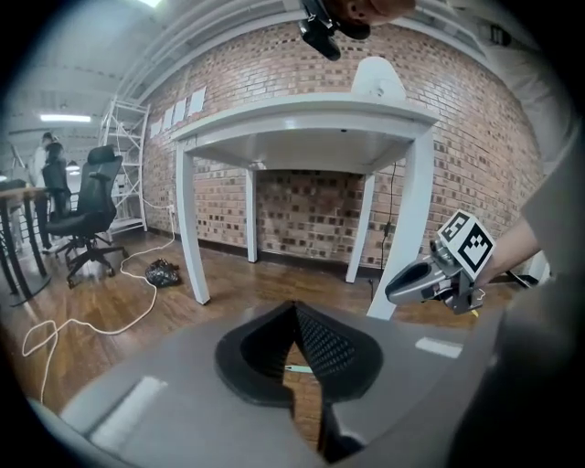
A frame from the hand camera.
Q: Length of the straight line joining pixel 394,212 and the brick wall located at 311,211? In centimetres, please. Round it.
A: 55 centimetres.
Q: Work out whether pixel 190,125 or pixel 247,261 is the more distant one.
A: Pixel 247,261.
